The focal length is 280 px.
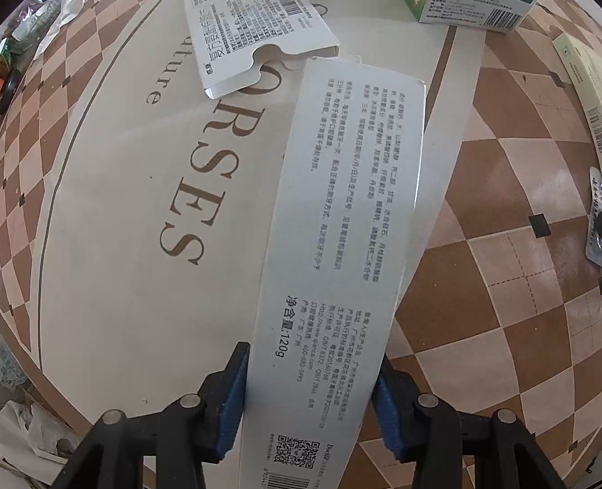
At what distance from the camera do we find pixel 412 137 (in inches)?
3.30

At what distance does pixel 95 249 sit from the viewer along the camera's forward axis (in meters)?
0.14

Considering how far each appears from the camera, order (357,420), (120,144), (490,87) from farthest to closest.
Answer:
(120,144), (490,87), (357,420)

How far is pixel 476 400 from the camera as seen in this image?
0.360 feet

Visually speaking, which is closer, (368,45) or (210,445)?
(210,445)

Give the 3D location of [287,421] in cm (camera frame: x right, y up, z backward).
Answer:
(-0.5, -6.2, -8.3)

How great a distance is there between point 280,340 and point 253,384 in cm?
1.9

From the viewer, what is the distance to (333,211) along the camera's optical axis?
8.5 centimetres

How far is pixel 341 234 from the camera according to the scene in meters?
0.08

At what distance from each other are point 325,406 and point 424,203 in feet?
0.31

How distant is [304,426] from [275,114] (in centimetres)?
13.4

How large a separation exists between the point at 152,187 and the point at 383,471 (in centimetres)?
20.8

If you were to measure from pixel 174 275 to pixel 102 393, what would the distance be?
0.12 metres

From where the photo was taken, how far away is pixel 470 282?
0.375 ft

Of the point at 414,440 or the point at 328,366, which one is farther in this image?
the point at 328,366

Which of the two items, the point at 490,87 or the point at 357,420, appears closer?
the point at 357,420

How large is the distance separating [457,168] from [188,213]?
0.440 feet

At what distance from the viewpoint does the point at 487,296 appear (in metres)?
0.11

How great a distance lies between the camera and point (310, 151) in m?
0.09

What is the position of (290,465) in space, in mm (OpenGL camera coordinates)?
(-5, -86, -83)

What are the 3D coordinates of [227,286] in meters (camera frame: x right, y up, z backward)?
(-0.035, -0.019, -0.127)

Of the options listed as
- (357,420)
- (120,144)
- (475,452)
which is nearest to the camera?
(475,452)

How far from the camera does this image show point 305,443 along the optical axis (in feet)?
0.27
